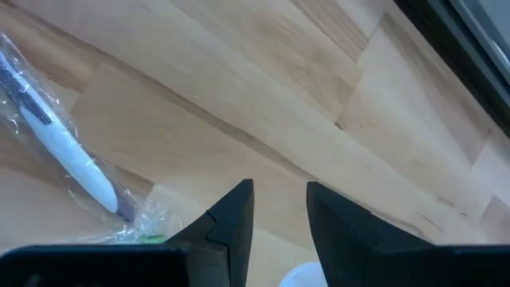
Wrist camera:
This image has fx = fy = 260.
Operator: What distance is the toothbrush from the camera at?
(1) 0.179 m
(2) 0.116 m
Robot: (2) 0.116 m
Operator: Align with the toothbrush: left or right?
(1) right
(2) left
Robot: (2) left
Operator: In the tool frame, what's the up/down move from the current aim to the toothbrush?
(1) 0.020 m down
(2) 0.020 m up
Robot: (2) 0.020 m up
